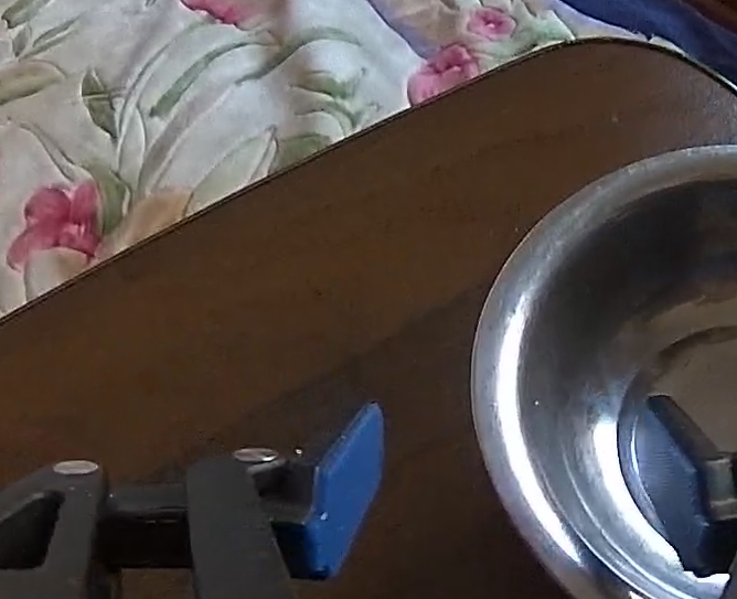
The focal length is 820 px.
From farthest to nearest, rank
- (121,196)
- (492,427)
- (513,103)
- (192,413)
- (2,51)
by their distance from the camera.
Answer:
(2,51), (121,196), (513,103), (192,413), (492,427)

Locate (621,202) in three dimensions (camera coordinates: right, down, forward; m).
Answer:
(0.057, -0.022, 0.178)

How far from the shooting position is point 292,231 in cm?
24.8

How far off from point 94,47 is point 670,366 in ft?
2.685

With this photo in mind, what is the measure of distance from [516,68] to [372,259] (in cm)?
9.6

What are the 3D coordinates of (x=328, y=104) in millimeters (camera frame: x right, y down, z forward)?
(-38, -173, 722)

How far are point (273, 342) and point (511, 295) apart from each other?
0.082m

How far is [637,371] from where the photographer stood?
7.39 inches

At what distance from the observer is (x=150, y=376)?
0.733ft

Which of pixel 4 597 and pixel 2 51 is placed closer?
pixel 4 597

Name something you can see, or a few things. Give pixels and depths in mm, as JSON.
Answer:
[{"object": "dark brown wooden table", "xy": [243, 279], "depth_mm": 239}]

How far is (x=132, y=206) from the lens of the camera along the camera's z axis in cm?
68.4

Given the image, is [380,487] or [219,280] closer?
[380,487]

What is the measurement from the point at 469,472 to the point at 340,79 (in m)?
0.598

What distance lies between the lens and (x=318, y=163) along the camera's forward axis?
0.263 meters

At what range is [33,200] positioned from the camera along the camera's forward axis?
710 mm

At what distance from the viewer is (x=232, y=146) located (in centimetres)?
71.2

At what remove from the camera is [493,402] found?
0.499 feet
